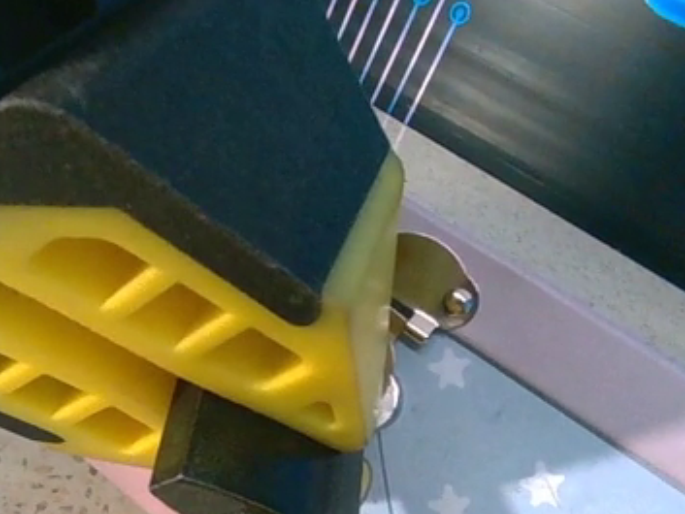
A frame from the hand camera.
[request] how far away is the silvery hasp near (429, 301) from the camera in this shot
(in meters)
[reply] about 0.134 m
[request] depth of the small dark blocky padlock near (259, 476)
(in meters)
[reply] about 0.096 m
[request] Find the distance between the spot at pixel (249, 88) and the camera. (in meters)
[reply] about 0.084 m
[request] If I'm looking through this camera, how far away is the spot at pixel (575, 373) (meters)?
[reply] about 0.125 m
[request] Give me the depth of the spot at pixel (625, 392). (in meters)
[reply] about 0.122 m
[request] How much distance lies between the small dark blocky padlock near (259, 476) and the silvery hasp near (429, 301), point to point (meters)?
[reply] about 0.050 m
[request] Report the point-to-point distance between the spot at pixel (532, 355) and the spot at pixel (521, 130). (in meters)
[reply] about 0.529 m
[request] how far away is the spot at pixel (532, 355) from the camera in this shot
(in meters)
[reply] about 0.128 m
